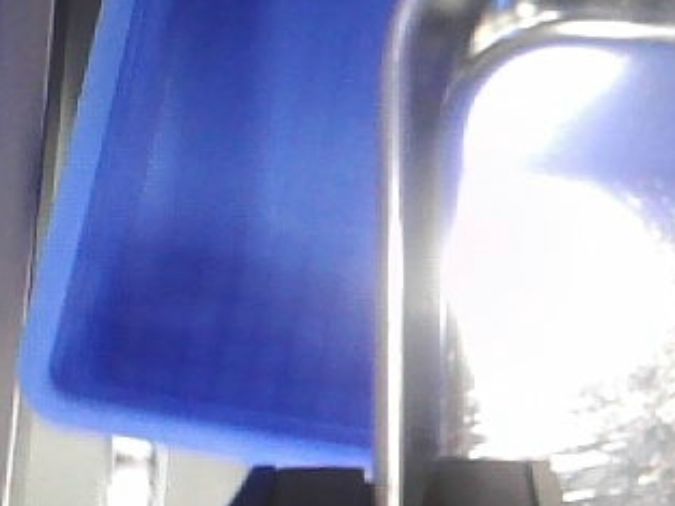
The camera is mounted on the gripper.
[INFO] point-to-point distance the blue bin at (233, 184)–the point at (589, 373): 55.1 cm
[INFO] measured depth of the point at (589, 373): 15.3 cm
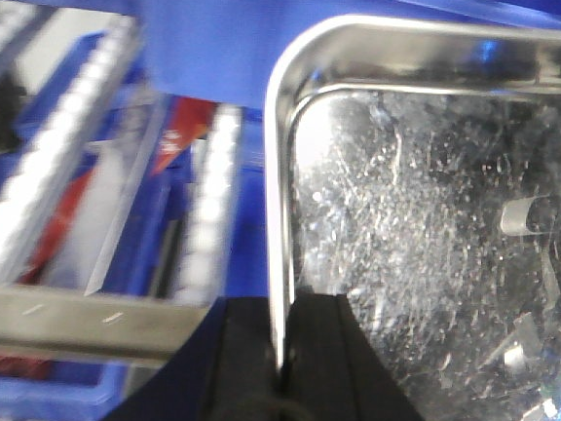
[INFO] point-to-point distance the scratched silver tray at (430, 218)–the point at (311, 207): 4.6 cm
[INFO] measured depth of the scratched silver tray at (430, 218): 18.0 cm
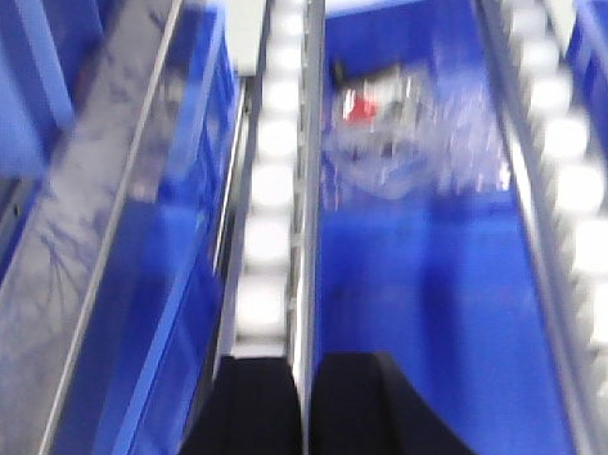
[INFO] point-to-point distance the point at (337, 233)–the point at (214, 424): 76.0 cm
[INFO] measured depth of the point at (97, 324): 25.3 cm
